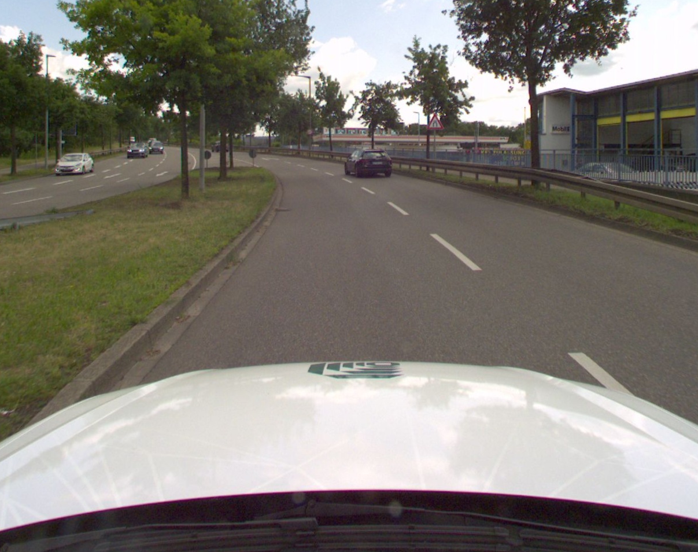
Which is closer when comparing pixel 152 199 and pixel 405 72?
pixel 152 199

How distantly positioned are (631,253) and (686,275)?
1194 mm

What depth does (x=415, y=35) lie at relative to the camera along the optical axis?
27137mm

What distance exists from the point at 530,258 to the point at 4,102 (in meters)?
35.5

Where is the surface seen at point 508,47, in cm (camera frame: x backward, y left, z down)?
(-1697, -515, -716)

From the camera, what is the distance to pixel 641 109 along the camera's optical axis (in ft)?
107

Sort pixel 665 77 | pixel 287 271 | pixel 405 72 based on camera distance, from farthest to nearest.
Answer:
pixel 665 77, pixel 405 72, pixel 287 271

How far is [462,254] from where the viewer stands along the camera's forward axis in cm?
803

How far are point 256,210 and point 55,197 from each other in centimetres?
1161

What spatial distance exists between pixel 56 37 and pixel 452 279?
12027 millimetres

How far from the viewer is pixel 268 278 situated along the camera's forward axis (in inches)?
269

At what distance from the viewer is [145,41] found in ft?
50.3

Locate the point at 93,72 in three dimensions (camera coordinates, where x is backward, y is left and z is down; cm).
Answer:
(-1508, 727, -565)

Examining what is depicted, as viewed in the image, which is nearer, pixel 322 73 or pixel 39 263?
pixel 39 263

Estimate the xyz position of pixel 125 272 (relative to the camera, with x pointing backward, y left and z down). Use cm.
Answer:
(-656, 255, -6)

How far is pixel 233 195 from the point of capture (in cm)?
1729

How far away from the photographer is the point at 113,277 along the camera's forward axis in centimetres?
637

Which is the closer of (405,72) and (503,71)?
(503,71)

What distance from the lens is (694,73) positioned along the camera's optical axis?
27.9 meters

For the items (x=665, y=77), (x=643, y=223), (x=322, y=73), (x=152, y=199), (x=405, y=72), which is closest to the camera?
(x=643, y=223)

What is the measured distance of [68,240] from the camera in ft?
31.2

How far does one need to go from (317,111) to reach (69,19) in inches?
1990

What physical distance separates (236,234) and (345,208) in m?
5.26
